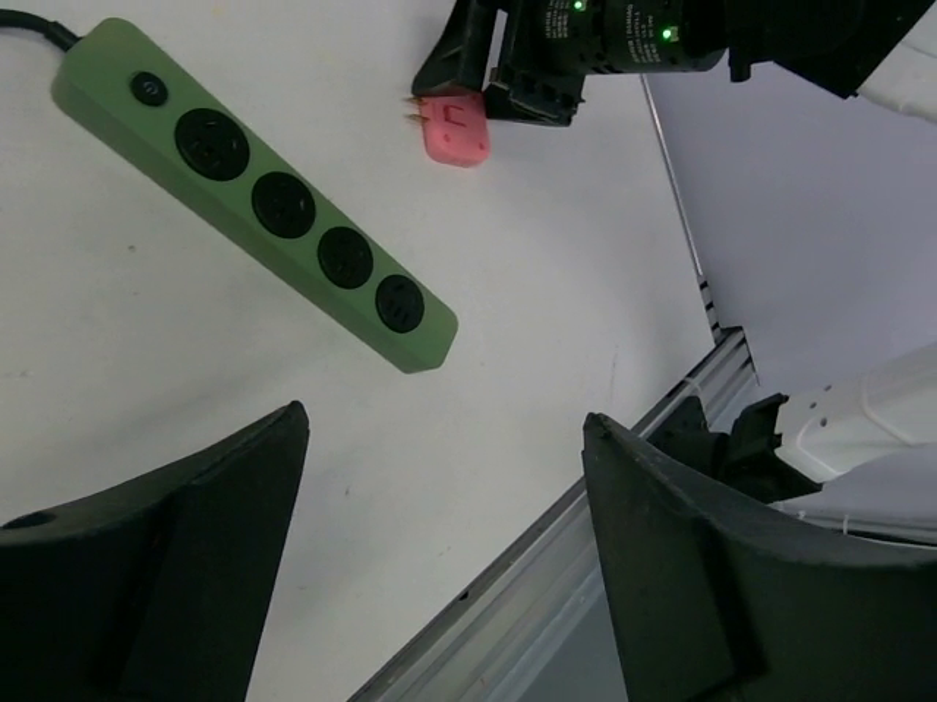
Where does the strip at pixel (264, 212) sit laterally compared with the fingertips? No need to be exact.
Left 0.10 meters.

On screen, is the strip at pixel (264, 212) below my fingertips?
No.

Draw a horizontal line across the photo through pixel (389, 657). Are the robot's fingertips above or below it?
Above.

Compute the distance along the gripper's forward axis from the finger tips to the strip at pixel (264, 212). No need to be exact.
About 0.17 meters.

